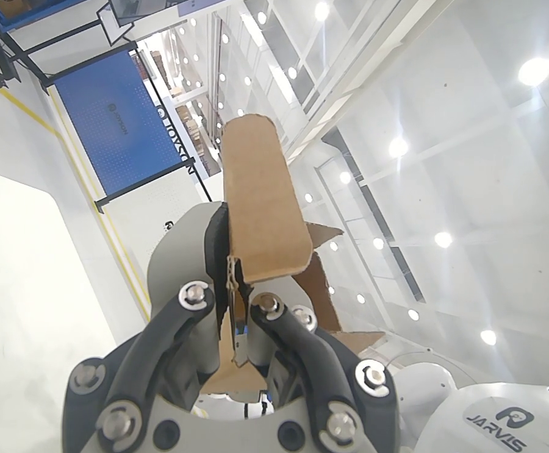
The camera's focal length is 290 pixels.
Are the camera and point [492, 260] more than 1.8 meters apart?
yep
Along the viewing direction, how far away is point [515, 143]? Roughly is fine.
3.6 meters
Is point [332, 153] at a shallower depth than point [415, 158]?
nope
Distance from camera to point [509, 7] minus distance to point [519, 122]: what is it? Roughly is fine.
-0.5 meters
